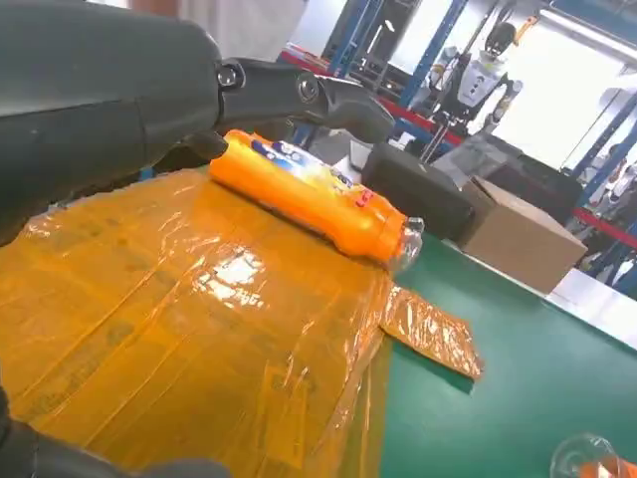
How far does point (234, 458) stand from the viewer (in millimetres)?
245

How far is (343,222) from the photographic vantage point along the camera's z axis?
0.560 metres

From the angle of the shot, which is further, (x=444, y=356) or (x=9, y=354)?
(x=444, y=356)

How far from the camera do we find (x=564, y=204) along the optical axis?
192.7 cm

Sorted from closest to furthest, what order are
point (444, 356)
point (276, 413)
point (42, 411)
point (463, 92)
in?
point (42, 411), point (276, 413), point (444, 356), point (463, 92)

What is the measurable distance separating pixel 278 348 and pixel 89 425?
162 millimetres

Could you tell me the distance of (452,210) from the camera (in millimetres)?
899

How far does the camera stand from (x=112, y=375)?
24.9 cm

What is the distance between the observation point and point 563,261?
89.2 centimetres

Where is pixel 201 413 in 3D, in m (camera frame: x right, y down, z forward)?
(-0.073, 0.109, 0.260)

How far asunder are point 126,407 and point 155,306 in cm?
9.7

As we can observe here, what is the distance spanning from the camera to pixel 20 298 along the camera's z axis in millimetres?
263

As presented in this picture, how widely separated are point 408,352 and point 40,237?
1.198ft

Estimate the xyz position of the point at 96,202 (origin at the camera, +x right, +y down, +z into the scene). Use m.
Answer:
(-0.219, -0.036, 0.406)

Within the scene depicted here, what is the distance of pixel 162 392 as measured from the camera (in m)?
0.257

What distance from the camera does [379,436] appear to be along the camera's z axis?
325 mm

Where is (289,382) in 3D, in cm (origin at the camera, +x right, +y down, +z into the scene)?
(-2.3, 11.0, 32.3)

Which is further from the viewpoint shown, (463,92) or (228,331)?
(463,92)

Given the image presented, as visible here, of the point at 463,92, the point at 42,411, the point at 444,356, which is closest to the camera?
the point at 42,411

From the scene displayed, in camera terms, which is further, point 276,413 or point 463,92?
point 463,92

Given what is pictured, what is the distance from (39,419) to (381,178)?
0.784 metres

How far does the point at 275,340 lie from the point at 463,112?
3925 mm

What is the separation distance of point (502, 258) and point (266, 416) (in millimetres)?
753
